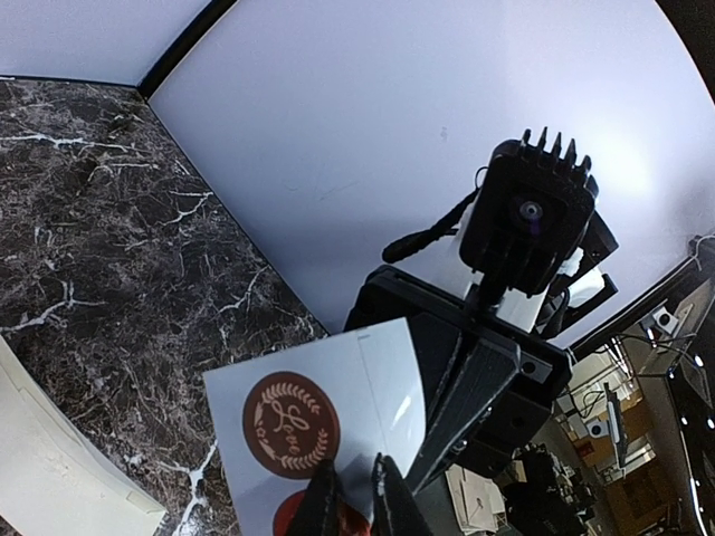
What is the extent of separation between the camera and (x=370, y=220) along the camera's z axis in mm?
710

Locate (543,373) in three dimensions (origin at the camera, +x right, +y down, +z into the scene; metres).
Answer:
(0.084, 0.045, 0.147)

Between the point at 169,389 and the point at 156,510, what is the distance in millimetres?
136

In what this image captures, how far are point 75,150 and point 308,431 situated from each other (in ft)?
1.797

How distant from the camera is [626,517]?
3636 millimetres

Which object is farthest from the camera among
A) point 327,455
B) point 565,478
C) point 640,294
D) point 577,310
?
point 565,478

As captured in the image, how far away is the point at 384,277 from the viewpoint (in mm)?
168

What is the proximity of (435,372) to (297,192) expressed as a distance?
2.092 feet

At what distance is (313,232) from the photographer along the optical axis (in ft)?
2.429

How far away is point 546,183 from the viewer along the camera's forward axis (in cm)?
10.1

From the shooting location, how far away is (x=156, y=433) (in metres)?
0.322

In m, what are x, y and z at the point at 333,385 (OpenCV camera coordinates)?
(-0.003, 0.028, 0.089)

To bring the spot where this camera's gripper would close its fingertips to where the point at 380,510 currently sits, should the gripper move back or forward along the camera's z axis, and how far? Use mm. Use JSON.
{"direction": "back", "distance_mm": 20}

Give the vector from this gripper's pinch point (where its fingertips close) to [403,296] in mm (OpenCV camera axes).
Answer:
(20, -43, 64)

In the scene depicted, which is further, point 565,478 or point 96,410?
point 565,478

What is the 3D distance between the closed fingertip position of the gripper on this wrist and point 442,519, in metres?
0.690

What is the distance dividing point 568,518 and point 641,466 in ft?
8.972

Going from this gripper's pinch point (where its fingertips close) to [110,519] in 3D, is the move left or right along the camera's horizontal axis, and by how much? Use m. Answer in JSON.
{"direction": "left", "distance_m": 0.199}

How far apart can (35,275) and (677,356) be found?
893 mm

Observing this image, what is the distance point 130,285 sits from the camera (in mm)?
405

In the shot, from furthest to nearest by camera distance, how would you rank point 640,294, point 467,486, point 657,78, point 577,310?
1. point 467,486
2. point 640,294
3. point 657,78
4. point 577,310

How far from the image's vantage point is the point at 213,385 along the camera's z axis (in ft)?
0.319

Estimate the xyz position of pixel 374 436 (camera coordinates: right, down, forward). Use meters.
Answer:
(0.007, 0.041, 0.088)

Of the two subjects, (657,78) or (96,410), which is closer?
(96,410)

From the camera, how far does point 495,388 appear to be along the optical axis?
0.123 m

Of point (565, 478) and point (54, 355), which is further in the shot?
point (565, 478)

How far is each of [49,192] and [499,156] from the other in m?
0.482
